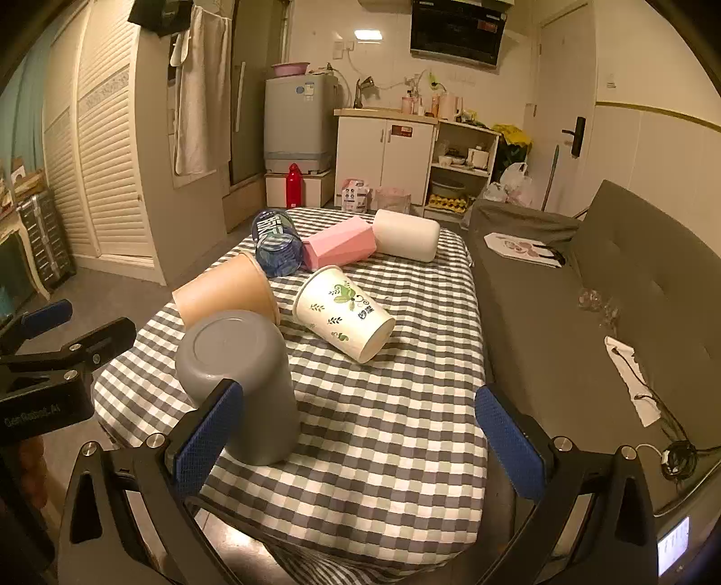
If a detector's box slid from the white cylinder at (x=406, y=236) onto the tan cup at (x=236, y=285) by mistake, did it slide right or left?
Answer: left
If the tan cup at (x=236, y=285) were turned to face toward the white cylinder at (x=406, y=236), which way would it face in the image, right or left?
Answer: right
